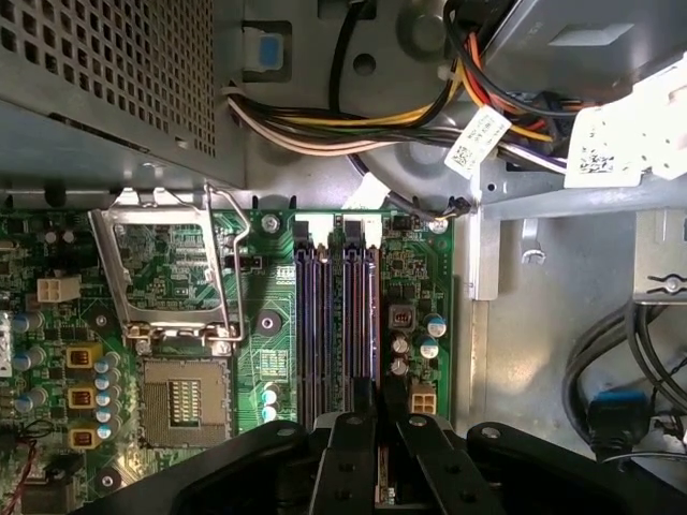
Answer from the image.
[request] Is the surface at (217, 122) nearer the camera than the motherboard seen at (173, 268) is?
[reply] yes
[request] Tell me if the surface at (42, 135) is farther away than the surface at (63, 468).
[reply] no
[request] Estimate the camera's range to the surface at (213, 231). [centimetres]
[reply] The camera is 16 cm from the surface at (213, 231).
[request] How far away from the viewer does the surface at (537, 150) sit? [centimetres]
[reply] Maybe 16 cm.
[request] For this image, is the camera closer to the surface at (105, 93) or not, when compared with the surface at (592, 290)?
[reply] yes
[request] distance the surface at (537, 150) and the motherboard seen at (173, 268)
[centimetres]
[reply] Best guess: 16 cm.
